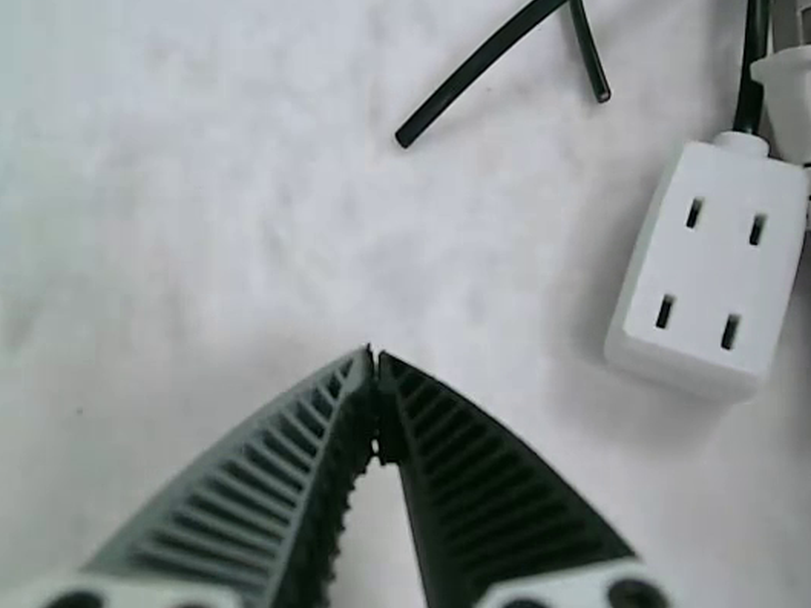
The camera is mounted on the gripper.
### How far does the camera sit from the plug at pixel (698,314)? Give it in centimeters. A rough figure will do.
about 13 cm

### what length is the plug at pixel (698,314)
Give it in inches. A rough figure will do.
about 2 in

